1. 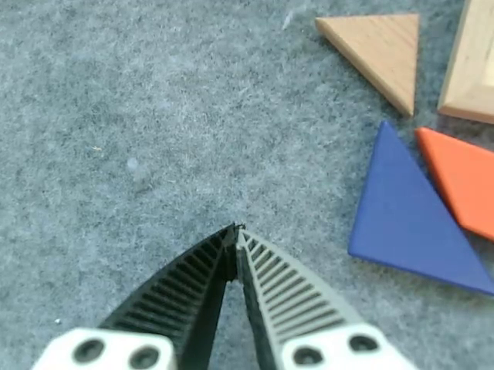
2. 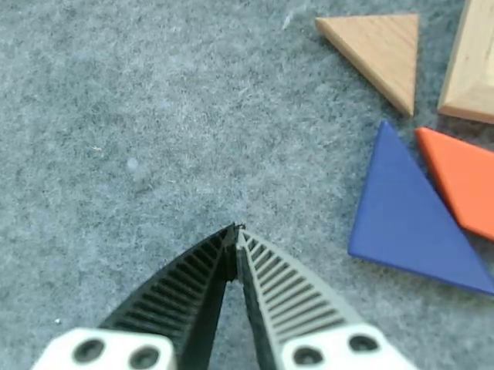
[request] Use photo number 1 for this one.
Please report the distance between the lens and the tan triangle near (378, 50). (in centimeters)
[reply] 11.9
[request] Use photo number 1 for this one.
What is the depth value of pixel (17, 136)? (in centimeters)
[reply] 16.4
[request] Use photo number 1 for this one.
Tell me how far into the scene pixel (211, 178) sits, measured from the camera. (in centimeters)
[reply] 14.1
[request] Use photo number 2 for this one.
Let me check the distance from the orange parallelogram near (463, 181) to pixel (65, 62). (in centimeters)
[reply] 16.8
